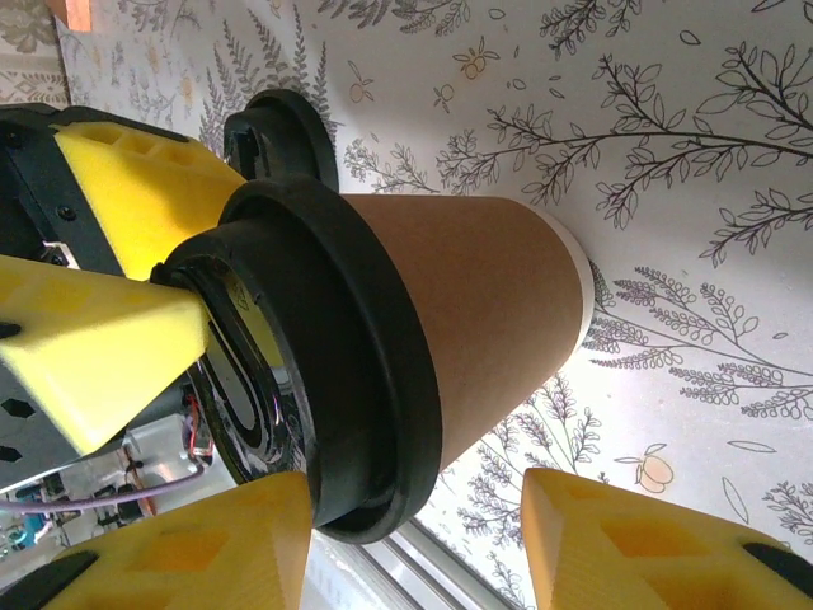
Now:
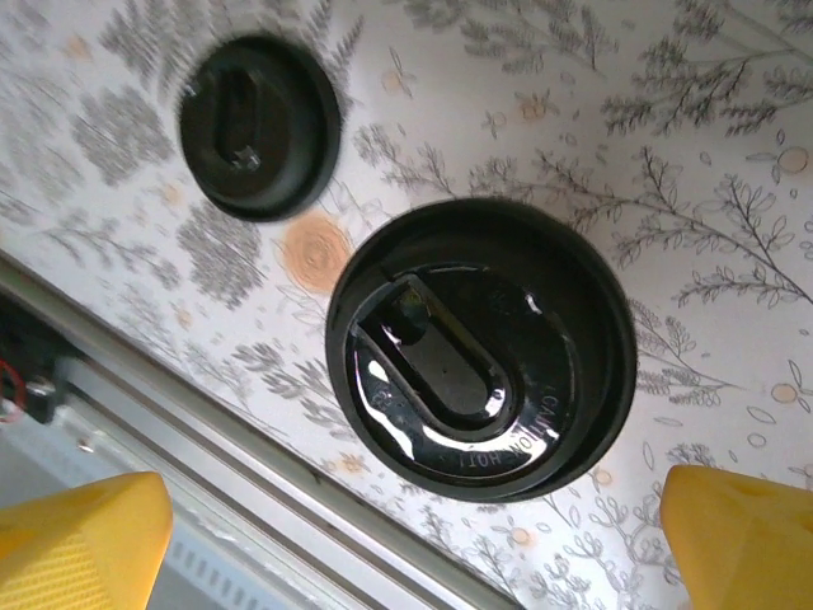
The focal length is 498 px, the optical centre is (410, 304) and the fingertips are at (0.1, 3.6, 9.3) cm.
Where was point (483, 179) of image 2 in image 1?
[450, 163]
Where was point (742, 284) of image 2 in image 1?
[808, 210]
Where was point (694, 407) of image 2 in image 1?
[785, 421]
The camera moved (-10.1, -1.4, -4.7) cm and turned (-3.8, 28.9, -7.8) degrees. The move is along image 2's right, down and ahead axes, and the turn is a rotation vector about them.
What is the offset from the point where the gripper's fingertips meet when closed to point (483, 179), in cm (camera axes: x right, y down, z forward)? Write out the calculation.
Match in image 1: (450, 163)
Lens distortion: small
Corrected for the turn = (450, 163) rotated by (3.8, -28.9, 7.8) degrees = (208, 101)
Shift in x = 208 - 483 = -275 px
Pixels from centre = 208 - 410 = -202 px
Depth = (focal length * move right - pixels from centre * move ahead) / shift = (498 * (-10.1) - (-202) * (-4.7)) / (-275) = (-5029.8 - 949.4) / (-275) = -5979.2 / (-275) = 21.7 cm
Right of the camera = (x - centre x) * depth / focal length = (483 - 410) * 21.7 / 498 = 3.2 cm
Down from the camera = (y - centre y) * depth / focal length = (179 - 304) * 21.7 / 498 = -5.4 cm
Offset = (right, down, depth) - fingertips = (3.2, -5.4, 21.7) - (0.1, 3.6, 9.3) = (3.1, -9.0, 12.4) cm
Between the fingers? no
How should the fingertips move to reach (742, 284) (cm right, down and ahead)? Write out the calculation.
Match in image 1: (808, 210)
Lens distortion: small
Corrected for the turn = (808, 210) rotated by (3.8, -28.9, 7.8) degrees = (506, 228)
Shift in x = 506 - 742 = -236 px
Pixels from centre = 506 - 410 = 96 px
Depth = (focal length * move right - pixels from centre * move ahead) / shift = (498 * (-10.1) - 96 * (-4.7)) / (-236) = (-5029.8 - (-451.2)) / (-236) = -4578.6 / (-236) = 19.4 cm
Right of the camera ≈ 13.1 cm
Down from the camera ≈ -0.8 cm
Offset = (right, down, depth) - fingertips = (13.1, -0.8, 19.4) - (0.1, 3.6, 9.3) = (13.0, -4.4, 10.1) cm
Between the fingers? no
